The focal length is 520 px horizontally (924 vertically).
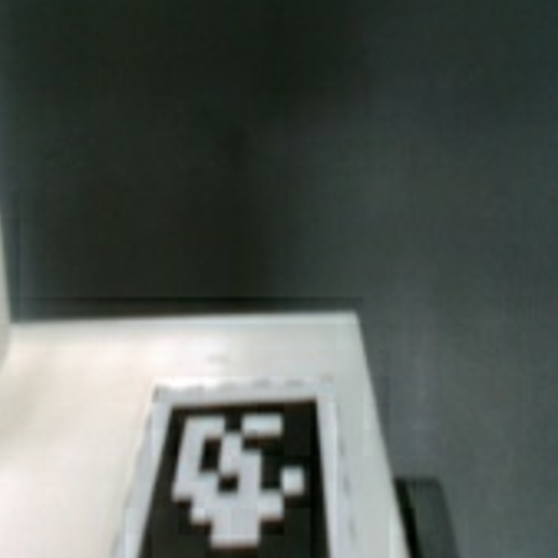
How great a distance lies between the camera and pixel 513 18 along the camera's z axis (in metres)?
0.12

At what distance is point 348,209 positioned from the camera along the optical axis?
12.6 cm

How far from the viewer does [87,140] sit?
0.12 metres

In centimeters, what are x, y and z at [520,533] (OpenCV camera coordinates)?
(6.6, 3.9, 14.5)

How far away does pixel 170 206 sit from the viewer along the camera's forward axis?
127 millimetres

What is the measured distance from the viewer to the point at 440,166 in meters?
0.12

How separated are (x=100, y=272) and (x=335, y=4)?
0.07 m

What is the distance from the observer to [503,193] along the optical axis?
0.411 ft

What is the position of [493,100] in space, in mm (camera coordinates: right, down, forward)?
(50, -24, 121)

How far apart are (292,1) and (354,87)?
18mm

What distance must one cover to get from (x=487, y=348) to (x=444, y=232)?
2.2 cm

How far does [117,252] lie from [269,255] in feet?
0.12

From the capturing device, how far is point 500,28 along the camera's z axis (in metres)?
0.12

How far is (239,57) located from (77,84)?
0.124ft

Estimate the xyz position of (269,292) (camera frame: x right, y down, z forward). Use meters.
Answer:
(-0.002, 0.002, 0.131)

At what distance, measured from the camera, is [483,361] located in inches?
5.29

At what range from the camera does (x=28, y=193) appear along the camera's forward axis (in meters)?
0.13
